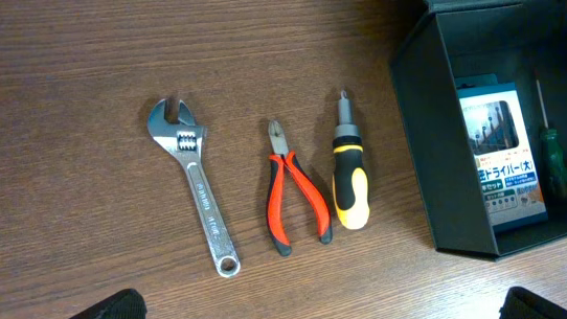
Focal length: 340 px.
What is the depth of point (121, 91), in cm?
27.1
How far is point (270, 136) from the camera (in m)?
0.28
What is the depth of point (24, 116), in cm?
25.5
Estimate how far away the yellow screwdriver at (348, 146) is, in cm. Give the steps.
Actual size ≈ 11.9 cm
Endpoints: (346, 93), (352, 229)
Size in the image = √((352 - 346)² + (229 - 93)²) = 136 px
Depth = focal length · actual size / size in the image = 340 · 11.9 / 136 = 29.8 cm
